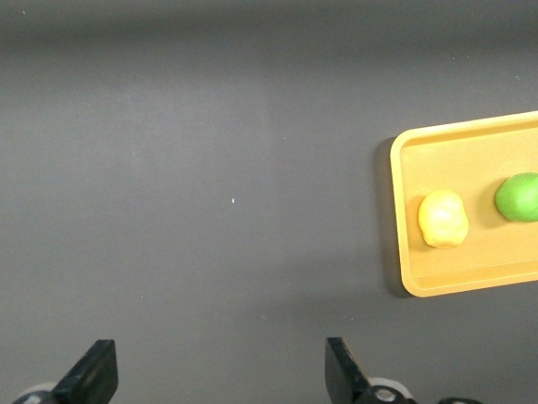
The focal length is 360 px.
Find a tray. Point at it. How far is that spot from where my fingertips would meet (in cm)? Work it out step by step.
Where the fingertips would meet: at (222, 362), depth ≈ 16.4 cm
Tray: at (469, 157), depth ≈ 57.0 cm
Forward = object depth - fingertip depth = 57.0 - 16.4 = 40.6 cm
Right of the fingertips ≈ 37.0 cm
Down from the fingertips ≈ -17.2 cm
Total distance = √(forward² + right² + down²) = √(40.6² + 37.0² + (-17.2)²) = 57.6 cm
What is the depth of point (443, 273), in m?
0.59
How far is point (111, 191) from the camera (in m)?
0.57
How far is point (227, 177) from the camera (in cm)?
57.0
